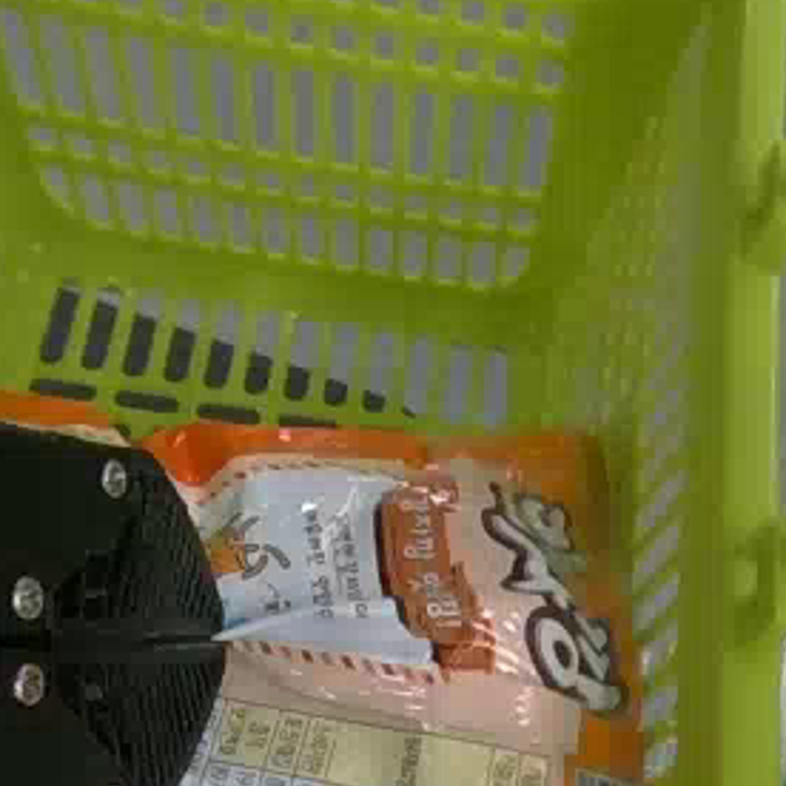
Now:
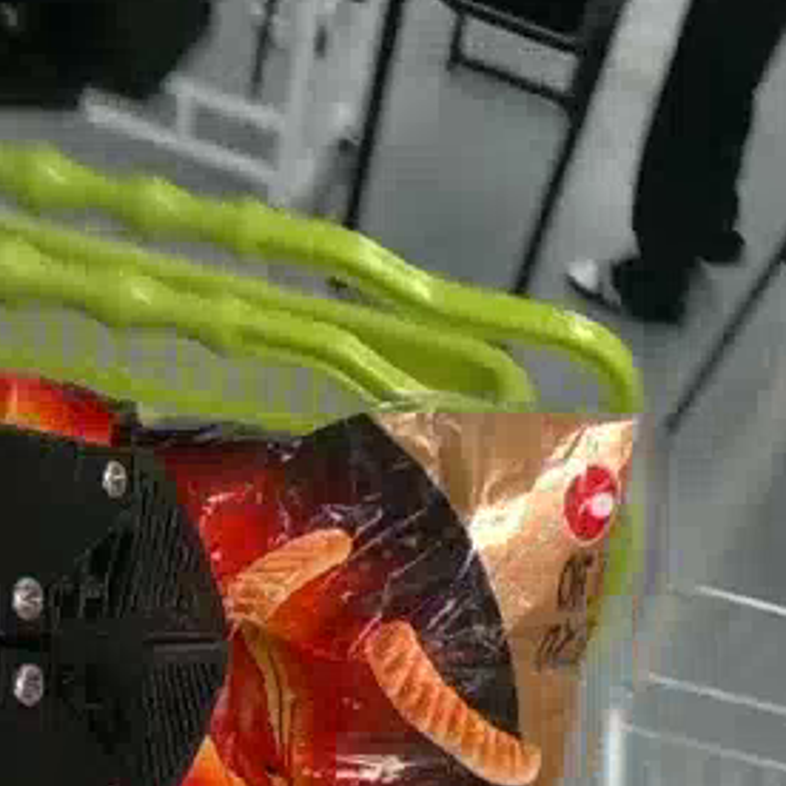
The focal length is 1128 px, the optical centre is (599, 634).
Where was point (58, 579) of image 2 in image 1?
on the gripper
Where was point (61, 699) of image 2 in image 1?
on the gripper
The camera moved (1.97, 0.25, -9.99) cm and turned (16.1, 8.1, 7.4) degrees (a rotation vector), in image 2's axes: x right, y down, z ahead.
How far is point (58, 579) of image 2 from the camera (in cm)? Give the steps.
In image 1: it moves with the camera, so can't triangulate
Depth ≈ 13.4 cm
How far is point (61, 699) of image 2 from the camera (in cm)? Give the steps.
In image 1: it moves with the camera, so can't triangulate
Depth ≈ 13.7 cm
